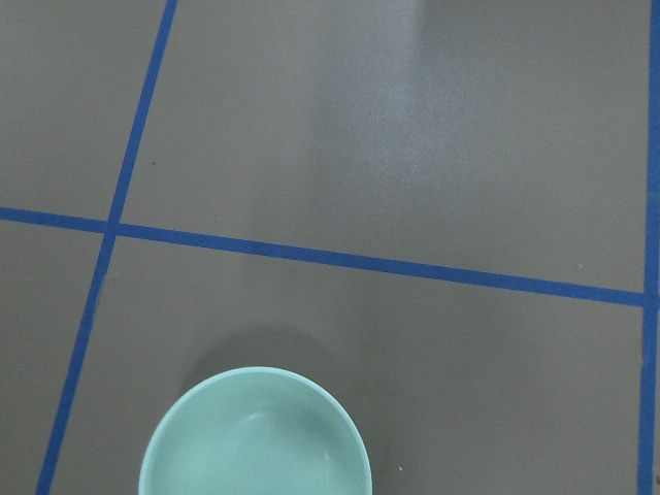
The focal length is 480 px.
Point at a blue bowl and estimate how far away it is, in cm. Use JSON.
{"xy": [255, 430], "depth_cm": 32.9}
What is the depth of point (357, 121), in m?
0.377
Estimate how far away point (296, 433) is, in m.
0.327
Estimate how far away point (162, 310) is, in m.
0.356
